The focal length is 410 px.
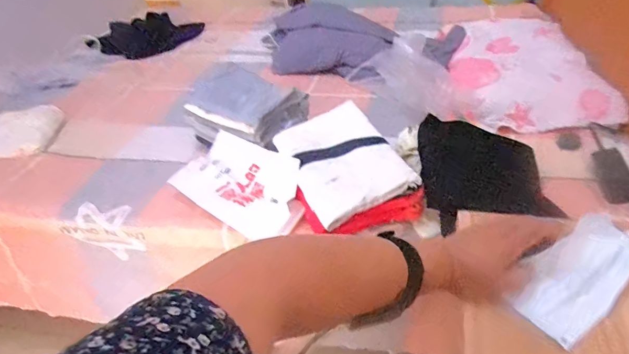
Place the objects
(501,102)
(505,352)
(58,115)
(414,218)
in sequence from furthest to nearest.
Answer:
1. (58,115)
2. (501,102)
3. (414,218)
4. (505,352)

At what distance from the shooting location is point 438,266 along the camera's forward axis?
435mm

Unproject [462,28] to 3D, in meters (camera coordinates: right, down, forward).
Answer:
(0.513, -0.515, 1.365)

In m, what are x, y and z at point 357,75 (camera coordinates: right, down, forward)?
(0.144, -0.336, 1.332)

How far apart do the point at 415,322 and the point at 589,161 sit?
582 mm

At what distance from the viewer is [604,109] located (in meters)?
0.953

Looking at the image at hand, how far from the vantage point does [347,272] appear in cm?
37.1

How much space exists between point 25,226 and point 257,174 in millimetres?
704

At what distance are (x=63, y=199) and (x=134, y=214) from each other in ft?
1.277

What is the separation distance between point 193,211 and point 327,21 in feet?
2.841

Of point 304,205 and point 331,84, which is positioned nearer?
point 304,205

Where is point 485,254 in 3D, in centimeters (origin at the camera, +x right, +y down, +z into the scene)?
(18.5, 8.4, 43.2)

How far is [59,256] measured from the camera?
4.262 ft

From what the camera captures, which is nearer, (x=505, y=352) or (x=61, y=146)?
(x=505, y=352)

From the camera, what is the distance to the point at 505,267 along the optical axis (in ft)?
1.402

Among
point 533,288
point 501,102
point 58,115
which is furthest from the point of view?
point 58,115

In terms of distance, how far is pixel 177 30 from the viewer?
189.9 cm

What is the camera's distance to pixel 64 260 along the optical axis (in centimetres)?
131.0

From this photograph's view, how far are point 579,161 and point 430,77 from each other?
1.334ft

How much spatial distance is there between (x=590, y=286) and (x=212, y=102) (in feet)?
2.851

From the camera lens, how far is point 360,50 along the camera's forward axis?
1.385 m

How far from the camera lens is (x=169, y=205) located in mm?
949

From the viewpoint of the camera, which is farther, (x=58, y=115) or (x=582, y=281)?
(x=58, y=115)
